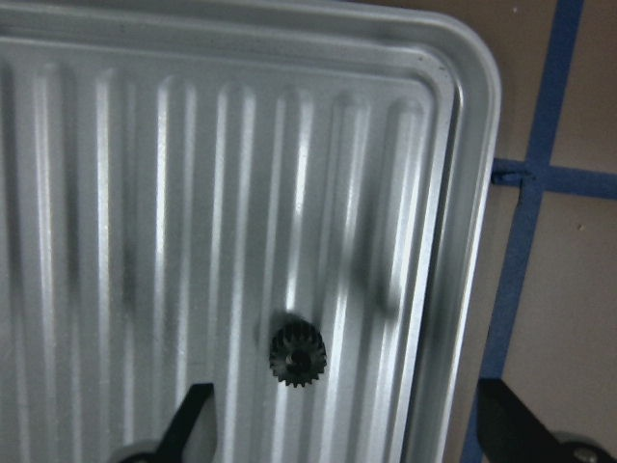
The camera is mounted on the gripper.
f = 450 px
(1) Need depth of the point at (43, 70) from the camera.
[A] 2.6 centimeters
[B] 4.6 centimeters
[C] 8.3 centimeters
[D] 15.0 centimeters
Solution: D
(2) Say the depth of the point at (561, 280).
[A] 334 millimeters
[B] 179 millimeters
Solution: B
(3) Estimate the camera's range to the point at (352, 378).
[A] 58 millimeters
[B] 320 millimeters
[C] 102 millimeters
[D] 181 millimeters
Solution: D
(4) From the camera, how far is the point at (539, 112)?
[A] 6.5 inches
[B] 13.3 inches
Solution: A
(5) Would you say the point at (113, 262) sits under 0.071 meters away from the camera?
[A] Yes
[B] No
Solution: B
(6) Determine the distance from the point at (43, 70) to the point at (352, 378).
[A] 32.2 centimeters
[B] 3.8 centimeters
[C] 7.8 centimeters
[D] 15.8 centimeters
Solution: D
